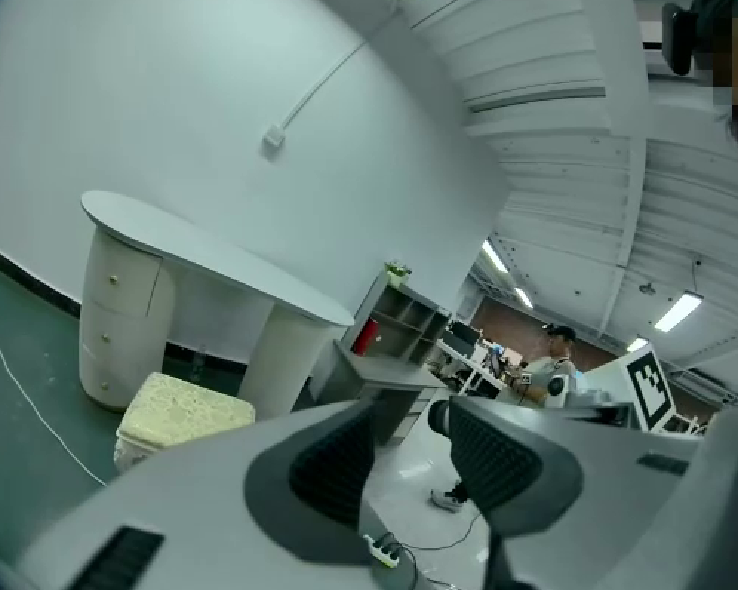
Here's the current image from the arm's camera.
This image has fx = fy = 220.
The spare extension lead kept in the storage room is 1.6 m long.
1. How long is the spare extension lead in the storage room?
1.6 m
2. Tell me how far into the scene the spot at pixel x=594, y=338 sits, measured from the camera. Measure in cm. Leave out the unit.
332
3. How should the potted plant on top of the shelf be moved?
Keep it upright, holding the pot
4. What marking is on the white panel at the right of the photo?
It has a black square marker with a blocky white pattern inside.
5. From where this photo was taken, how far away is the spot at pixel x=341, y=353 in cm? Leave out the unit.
161
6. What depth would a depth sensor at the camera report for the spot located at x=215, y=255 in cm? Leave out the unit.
80
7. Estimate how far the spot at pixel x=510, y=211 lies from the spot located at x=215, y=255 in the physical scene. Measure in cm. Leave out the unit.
319
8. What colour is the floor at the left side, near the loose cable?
Dark green
